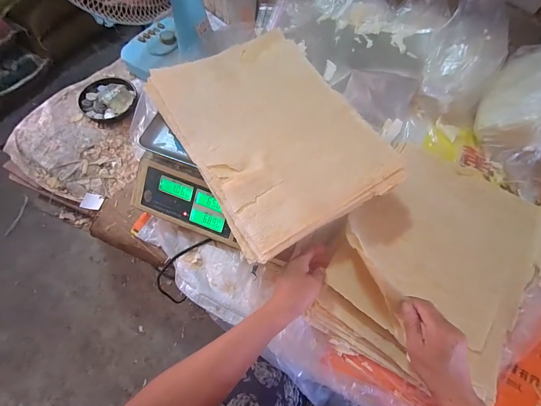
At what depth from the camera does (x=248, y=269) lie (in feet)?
1.558

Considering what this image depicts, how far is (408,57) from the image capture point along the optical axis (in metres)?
0.648

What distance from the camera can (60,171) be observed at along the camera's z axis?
2.025 feet

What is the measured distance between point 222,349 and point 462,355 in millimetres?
284

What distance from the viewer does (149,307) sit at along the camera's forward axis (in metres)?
0.916

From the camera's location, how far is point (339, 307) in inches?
18.02

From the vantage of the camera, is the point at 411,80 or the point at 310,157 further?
the point at 411,80

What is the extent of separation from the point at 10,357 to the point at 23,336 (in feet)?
0.202

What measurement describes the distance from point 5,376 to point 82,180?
0.690 m

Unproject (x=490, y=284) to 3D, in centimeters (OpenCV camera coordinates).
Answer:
(37.3, 13.8, 47.1)

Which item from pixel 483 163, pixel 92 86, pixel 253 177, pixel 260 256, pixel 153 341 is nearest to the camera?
pixel 260 256

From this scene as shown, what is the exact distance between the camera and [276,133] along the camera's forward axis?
0.474m

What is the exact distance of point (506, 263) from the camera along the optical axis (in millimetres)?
496

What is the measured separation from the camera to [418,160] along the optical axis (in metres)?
0.585

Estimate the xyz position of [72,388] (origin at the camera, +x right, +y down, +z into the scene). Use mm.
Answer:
(-578, 541, 811)

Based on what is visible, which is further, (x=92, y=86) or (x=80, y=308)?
(x=80, y=308)

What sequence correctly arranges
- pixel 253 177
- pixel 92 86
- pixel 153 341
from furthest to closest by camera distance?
pixel 153 341 > pixel 92 86 > pixel 253 177

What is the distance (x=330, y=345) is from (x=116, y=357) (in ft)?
2.363

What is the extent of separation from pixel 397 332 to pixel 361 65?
54.2 cm

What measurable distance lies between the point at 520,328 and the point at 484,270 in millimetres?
99

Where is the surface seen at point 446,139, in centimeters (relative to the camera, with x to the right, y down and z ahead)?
(38.9, -14.0, 61.5)

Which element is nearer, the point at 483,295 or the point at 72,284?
the point at 483,295

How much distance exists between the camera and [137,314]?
90.5 cm
